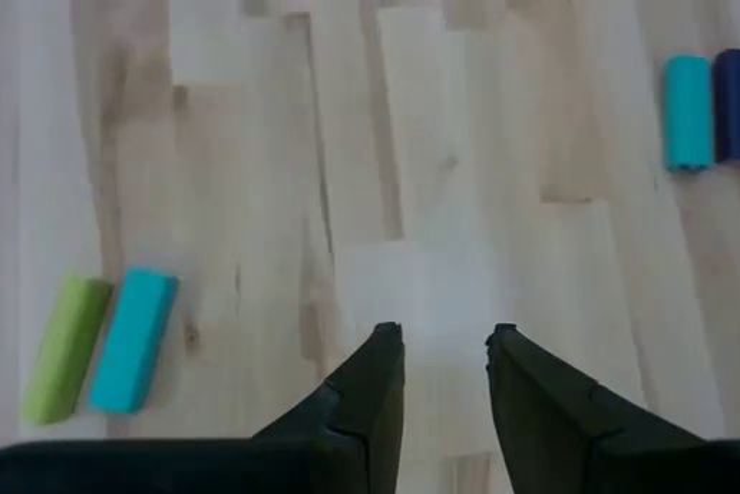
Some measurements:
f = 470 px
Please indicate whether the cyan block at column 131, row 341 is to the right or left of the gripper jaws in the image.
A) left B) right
A

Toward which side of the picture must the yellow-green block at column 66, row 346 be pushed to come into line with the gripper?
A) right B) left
A

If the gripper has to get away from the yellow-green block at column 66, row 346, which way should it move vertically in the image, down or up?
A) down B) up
B

